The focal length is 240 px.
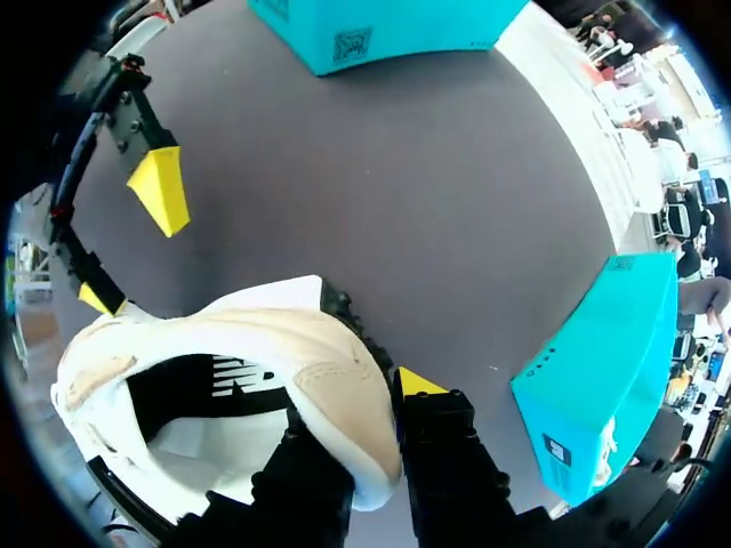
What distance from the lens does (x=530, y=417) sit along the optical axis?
0.218 meters

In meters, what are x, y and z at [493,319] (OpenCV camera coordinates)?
(0.116, 0.039, 0.227)

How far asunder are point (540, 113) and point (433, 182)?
0.260 m

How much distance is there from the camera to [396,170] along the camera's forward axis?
0.206 meters

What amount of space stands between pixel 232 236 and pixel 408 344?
0.187m

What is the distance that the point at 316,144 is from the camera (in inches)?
7.60

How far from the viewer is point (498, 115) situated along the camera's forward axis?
0.744 ft

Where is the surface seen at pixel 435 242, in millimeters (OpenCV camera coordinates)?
(50, -35, 214)

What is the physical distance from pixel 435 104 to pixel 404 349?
264 millimetres

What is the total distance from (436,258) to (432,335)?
0.071 meters

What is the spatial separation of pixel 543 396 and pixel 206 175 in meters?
0.406

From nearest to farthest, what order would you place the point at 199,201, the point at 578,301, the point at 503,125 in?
1. the point at 199,201
2. the point at 503,125
3. the point at 578,301

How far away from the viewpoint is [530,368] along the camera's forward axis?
0.231m

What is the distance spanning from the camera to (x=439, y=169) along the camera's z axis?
213mm

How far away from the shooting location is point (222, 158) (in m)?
0.177

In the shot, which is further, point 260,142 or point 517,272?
point 517,272

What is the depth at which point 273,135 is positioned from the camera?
18.5cm

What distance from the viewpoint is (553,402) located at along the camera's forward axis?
16.8 cm

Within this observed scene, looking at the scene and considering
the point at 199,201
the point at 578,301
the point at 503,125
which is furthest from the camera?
the point at 578,301

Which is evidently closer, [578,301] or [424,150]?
[424,150]

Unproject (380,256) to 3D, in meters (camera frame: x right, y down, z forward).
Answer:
(0.000, -0.021, 0.206)

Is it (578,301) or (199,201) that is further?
(578,301)

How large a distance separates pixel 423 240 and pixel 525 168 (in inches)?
6.87
